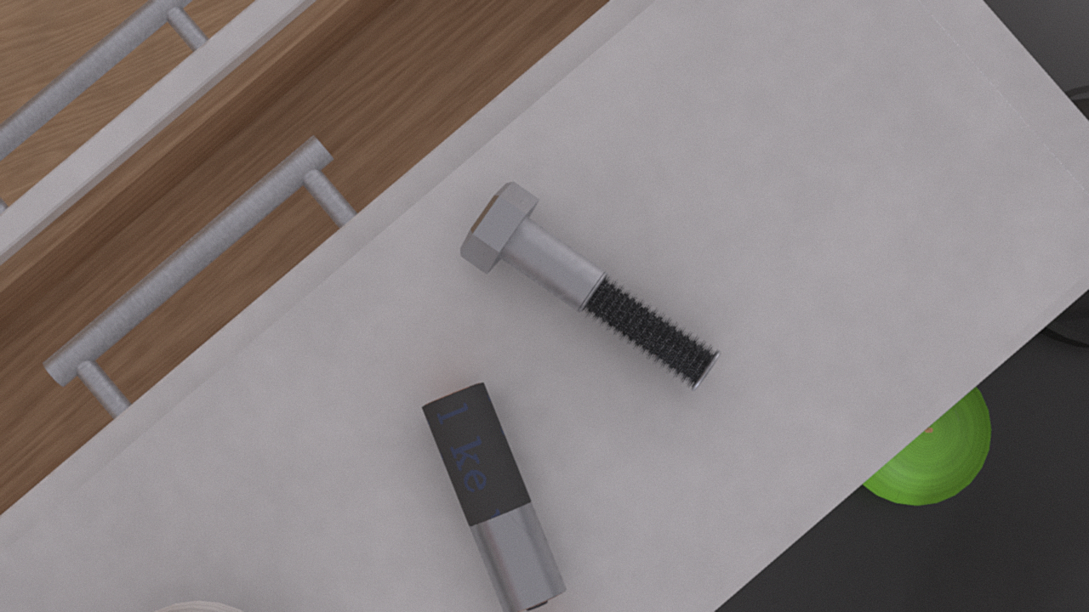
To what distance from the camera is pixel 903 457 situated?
1077 mm

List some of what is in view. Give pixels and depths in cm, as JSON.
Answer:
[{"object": "bolt", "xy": [578, 281], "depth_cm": 65.9}]

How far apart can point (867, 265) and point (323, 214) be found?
0.869 ft

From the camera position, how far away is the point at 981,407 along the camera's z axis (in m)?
1.091

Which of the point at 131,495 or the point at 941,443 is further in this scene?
the point at 941,443

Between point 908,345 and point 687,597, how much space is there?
10.6cm

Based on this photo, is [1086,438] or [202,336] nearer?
[202,336]

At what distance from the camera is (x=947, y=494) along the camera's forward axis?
3.588 ft

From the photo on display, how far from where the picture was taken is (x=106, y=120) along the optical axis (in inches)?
78.34

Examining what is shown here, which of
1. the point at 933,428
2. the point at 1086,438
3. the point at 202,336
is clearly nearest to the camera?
the point at 202,336

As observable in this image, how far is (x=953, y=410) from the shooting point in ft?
3.538

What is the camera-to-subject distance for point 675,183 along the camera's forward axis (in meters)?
0.681

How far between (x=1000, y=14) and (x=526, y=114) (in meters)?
0.549

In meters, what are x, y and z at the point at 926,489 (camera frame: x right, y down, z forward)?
(0.194, 0.093, 1.085)

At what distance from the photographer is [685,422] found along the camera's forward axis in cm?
67.7

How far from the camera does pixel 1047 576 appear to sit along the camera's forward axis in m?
1.142

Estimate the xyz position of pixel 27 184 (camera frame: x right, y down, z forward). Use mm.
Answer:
(-481, -114, 1986)

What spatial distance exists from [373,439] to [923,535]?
53.9 centimetres
